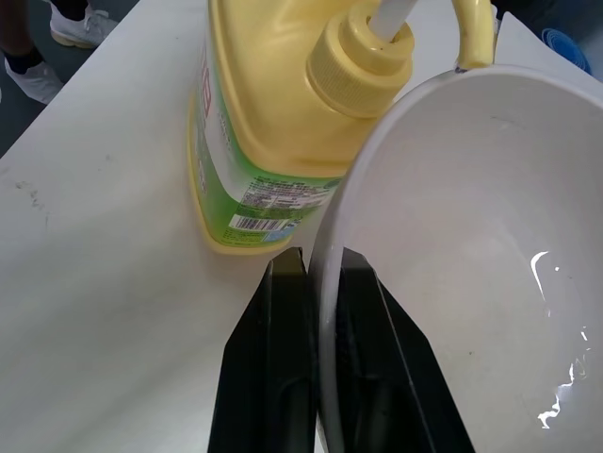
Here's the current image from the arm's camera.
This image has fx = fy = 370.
What's the distance to pixel [191, 286] from the camera position? Roughly is fine. Tell me briefly.
=> 22 centimetres.
depth of pixel [511, 158]
Roughly is fine. Answer in a sentence.
=> That's 13 centimetres.
What's farther from the viewpoint: pixel [39, 291] or pixel [421, 239]? Answer in a sentence.
=> I'd go with pixel [39, 291].
what depth is pixel [89, 139] at
Roughly is fine. Tell me briefly.
=> 24 centimetres.
